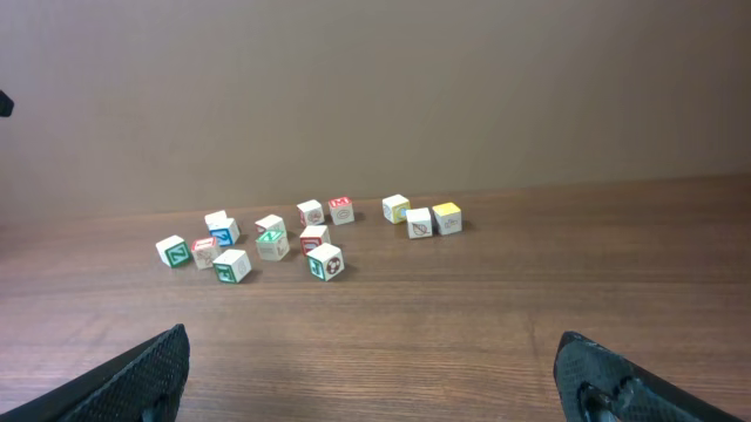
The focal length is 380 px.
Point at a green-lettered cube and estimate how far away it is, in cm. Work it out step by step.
Location: (173, 250)
Endpoints: (168, 238), (179, 264)
Size in pixels = sqrt((179 - 168)^2 + (264 - 238)^2) = 28 px
Actual size: about 3.9 cm
Depth = focal length * actual size / size in pixels = 380 * 3.9 / 28 = 52.9 cm
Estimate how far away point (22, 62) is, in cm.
61.7
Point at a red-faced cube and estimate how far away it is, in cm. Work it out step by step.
Location: (313, 236)
Endpoints: (301, 244), (326, 229)
Size in pixels = sqrt((326 - 301)^2 + (244 - 229)^2) = 29 px
Actual size: about 3.8 cm
Depth = focal length * actual size / size in pixels = 380 * 3.8 / 29 = 49.8 cm
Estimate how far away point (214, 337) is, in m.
0.384
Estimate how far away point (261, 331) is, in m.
0.382
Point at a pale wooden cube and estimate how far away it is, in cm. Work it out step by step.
Location: (324, 257)
Endpoints: (311, 272), (340, 251)
Size in pixels = sqrt((340 - 311)^2 + (272 - 251)^2) = 36 px
Actual size: about 4.4 cm
Depth = focal length * actual size / size in pixels = 380 * 4.4 / 36 = 46.4 cm
